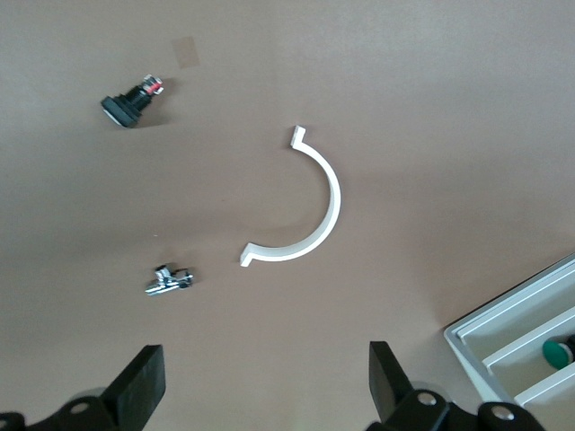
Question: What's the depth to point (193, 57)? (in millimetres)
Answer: Its depth is about 380 mm.

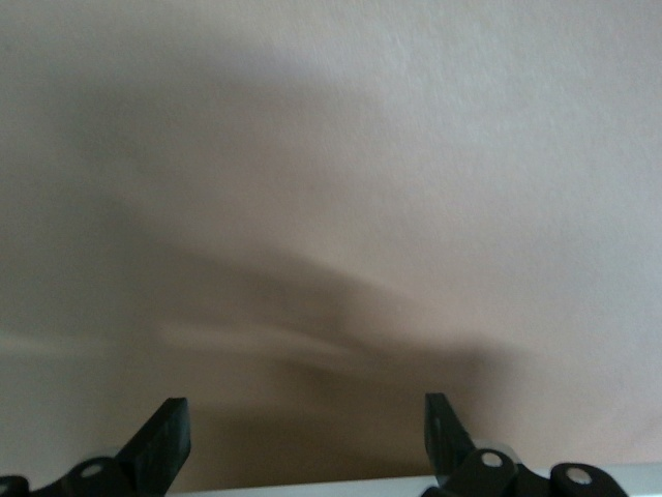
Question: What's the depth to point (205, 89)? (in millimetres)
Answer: Its depth is about 152 mm.

